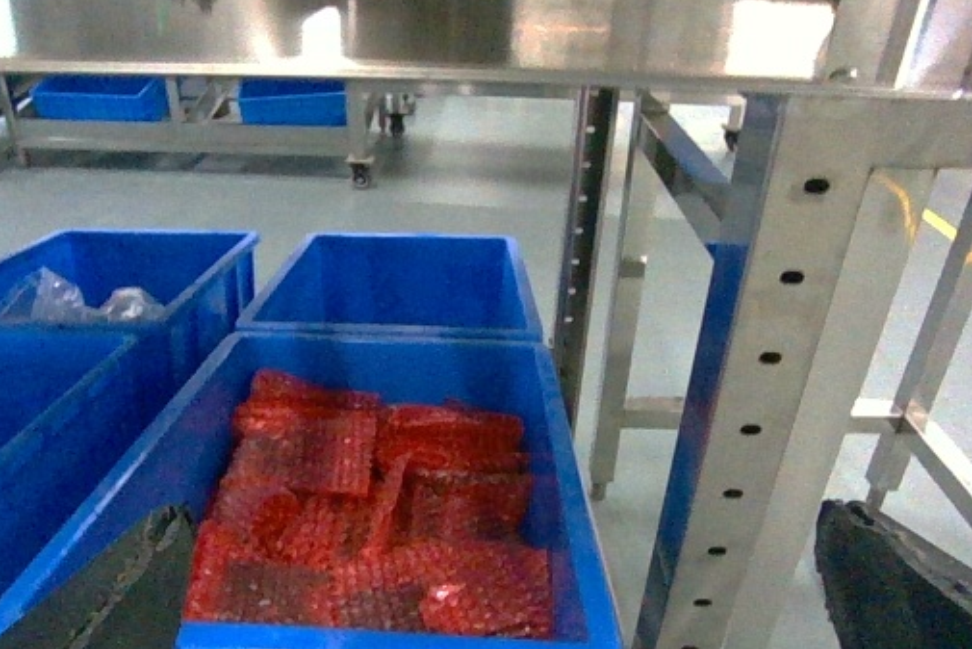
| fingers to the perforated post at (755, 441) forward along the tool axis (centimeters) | 29.6 |
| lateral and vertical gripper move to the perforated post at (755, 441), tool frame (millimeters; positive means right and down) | 178, 198 |
